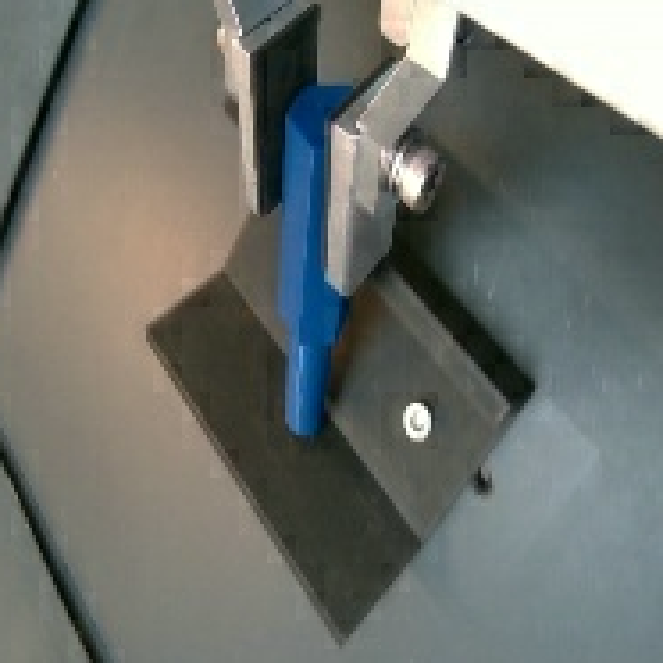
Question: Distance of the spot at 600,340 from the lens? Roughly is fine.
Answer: Approx. 184 millimetres.

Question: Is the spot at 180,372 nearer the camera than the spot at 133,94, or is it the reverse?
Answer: The spot at 180,372.

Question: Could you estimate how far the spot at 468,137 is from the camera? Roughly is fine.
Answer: Approx. 203 millimetres.

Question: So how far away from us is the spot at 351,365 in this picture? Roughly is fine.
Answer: Approx. 216 millimetres.

